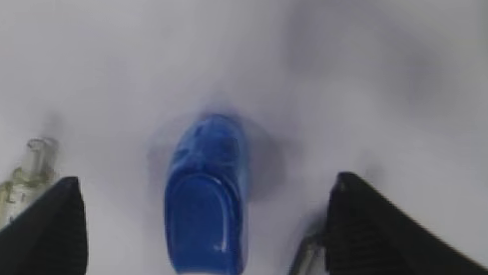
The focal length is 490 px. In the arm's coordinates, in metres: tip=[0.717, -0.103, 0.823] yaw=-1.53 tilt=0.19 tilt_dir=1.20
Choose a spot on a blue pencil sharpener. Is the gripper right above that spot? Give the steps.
Blue pencil sharpener: pixel (208, 208)
Spot straight below the gripper: (203, 189)
Error right in the picture ≈ 0.002 m
Error up in the picture ≈ 0.000 m
Picture right, in the arm's axes = (cos(yaw), sin(yaw)) = (cos(-1.53), sin(-1.53)) = (0.041, -0.999)
Picture up, in the arm's axes = (-sin(yaw), cos(yaw)) = (0.999, 0.041)
Move = error right × picture right + error up × picture up = 0.002 × (0.041, -0.999) + 0.000 × (0.999, 0.041) = (0.000, -0.002) m
Goal = tip + move = (0.717, -0.103) + (0.000, -0.002) = (0.717, -0.105) m
Distance to move = √(0.000² + (-0.002)²) = 0.002 m
Lined up (within 0.02 m)? 0.002 < 0.02, so yes
